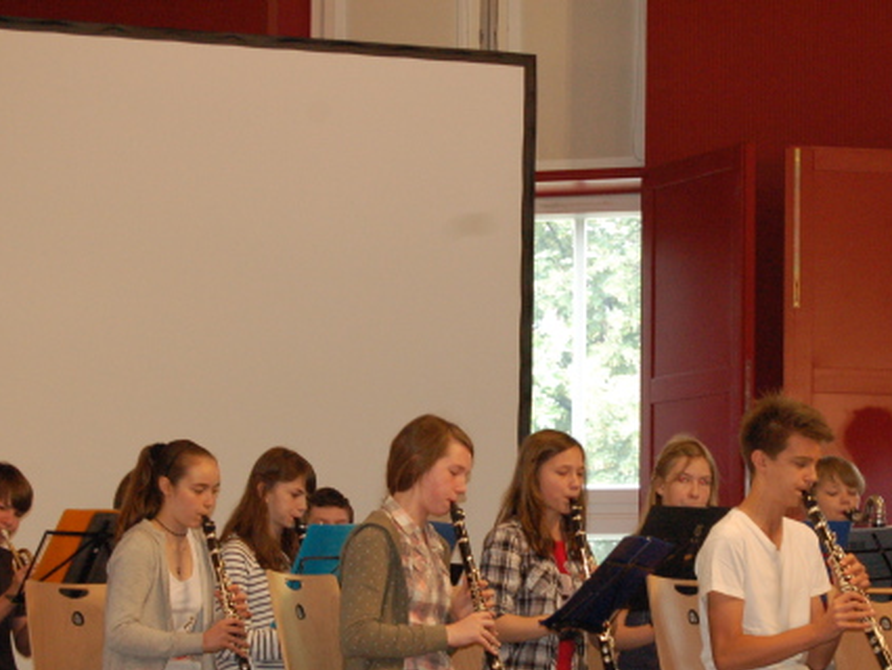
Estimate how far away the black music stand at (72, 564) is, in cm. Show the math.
Endpoints: (36, 555), (108, 559)
Physical span ~ 21.2 cm
Span in the image = sqrt((108 - 36)**2 + (559 - 555)**2) = 72 px
Focal length ~ 3150 px
Distance = focal length * physical span / span in the image = 3150 * 21.2 / 72 = 927.5 cm
